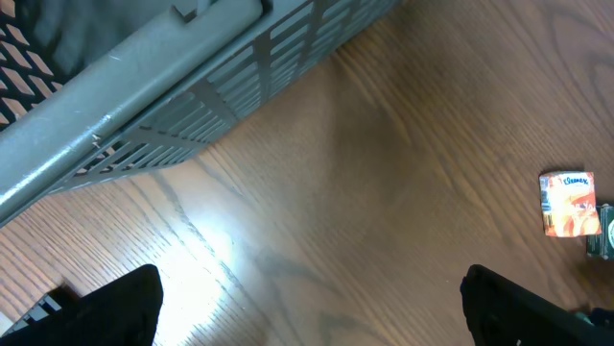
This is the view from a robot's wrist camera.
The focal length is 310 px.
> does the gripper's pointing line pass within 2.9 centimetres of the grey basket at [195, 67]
No
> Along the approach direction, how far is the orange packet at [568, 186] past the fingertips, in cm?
Estimated 24.2 centimetres.
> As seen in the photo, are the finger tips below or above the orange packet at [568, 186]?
In the photo, the finger tips are below the orange packet at [568, 186].
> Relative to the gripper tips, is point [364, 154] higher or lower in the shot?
In the shot, point [364, 154] appears higher than the gripper tips.
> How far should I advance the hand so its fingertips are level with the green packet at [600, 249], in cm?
Approx. 22.4 centimetres.
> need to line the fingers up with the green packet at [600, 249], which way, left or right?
Easy: right.
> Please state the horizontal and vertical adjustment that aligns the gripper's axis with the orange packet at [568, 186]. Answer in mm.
Go 298 millimetres right and 97 millimetres down.
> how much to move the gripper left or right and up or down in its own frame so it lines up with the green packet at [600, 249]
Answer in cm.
You'd move 35.0 centimetres right and 17.2 centimetres down.
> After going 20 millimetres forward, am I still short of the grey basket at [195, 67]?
Yes
